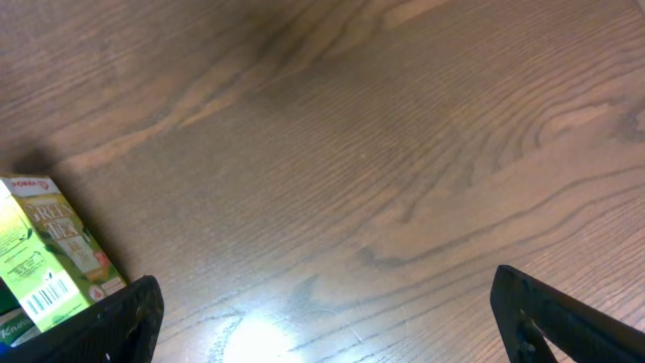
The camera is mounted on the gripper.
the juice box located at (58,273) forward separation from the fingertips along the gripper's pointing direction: 0.113 meters
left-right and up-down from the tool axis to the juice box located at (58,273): Left: 0.190 meters and down: 0.089 meters
